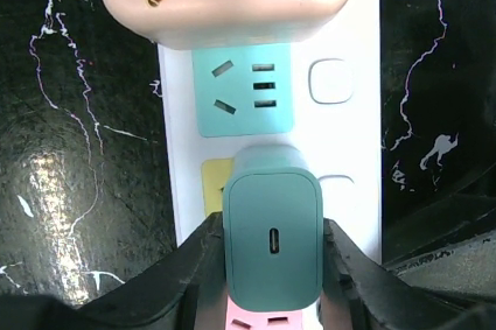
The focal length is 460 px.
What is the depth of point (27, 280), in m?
0.19
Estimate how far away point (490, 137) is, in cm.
22.3
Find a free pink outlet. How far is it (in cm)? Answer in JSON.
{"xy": [249, 329], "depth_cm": 17.9}
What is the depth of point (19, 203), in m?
0.18
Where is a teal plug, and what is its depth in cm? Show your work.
Position in the image: (272, 192)
Edges: (224, 230), (322, 226)
Apparent span = sqrt((322 - 224)**2 + (230 - 226)**2) = 98 px
Real span ~ 2.7 cm
Distance = focal length * real span / apparent span = 460 * 2.7 / 98 = 12.7 cm
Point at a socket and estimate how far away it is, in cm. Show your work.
Position in the image: (243, 82)
Edges: (195, 93), (291, 88)
Apparent span = sqrt((291 - 195)**2 + (93 - 88)**2) = 96 px
Real span ~ 3.3 cm
Distance = focal length * real span / apparent span = 460 * 3.3 / 96 = 15.8 cm
